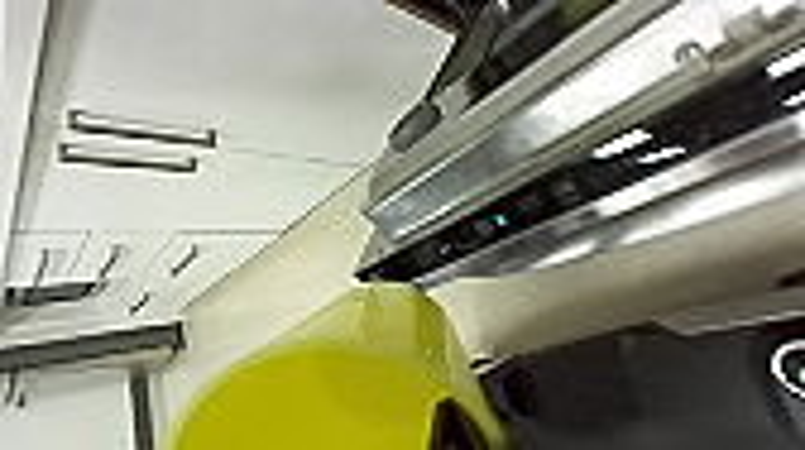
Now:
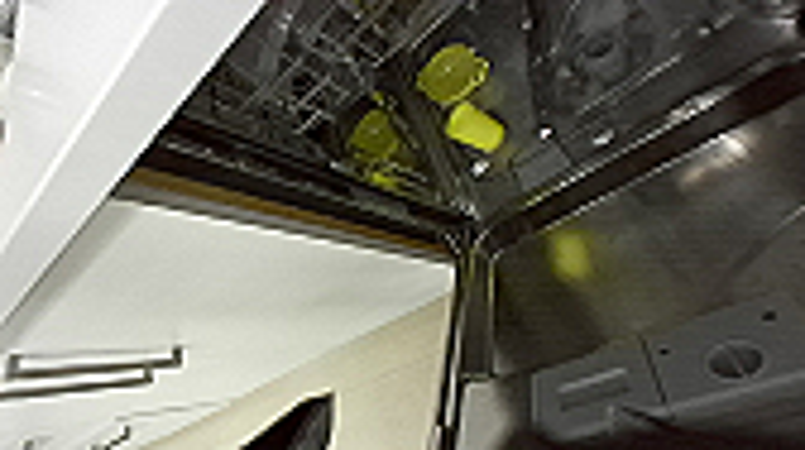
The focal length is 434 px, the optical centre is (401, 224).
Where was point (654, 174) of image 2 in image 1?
out of view
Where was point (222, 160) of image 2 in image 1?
out of view
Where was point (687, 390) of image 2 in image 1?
out of view
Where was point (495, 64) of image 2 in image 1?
out of view
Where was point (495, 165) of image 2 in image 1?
out of view
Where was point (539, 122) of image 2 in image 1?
out of view
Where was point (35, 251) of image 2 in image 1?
out of view
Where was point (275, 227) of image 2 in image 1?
out of view
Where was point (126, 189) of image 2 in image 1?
out of view
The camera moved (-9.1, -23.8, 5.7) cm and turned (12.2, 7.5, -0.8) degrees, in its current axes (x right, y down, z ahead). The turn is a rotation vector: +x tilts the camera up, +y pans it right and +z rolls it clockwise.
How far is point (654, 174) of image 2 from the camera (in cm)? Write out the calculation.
In image 1: out of view, so can't triangulate
Depth by eye ≈ 63.3 cm
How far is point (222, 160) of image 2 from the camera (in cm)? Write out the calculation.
In image 1: out of view, so can't triangulate
Depth by eye ≈ 44.8 cm
